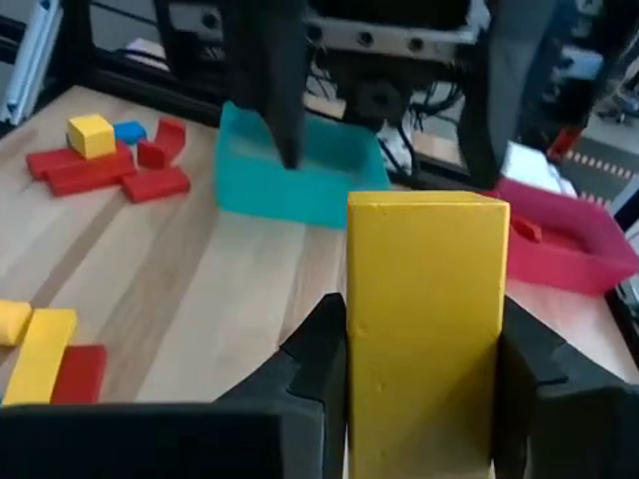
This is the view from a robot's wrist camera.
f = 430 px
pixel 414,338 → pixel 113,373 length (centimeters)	30.1
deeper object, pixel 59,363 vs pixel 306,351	pixel 59,363
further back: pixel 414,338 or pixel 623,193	pixel 623,193
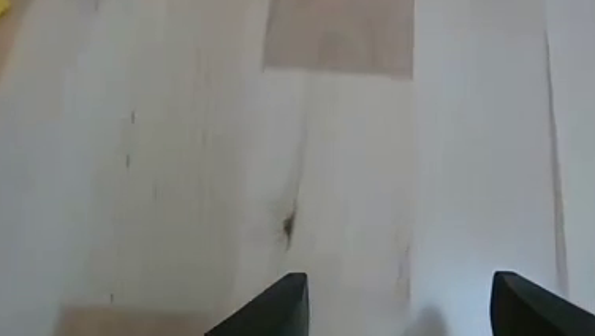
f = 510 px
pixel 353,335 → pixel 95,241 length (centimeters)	7.2
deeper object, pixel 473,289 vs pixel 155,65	pixel 155,65
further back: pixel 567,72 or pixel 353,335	pixel 567,72
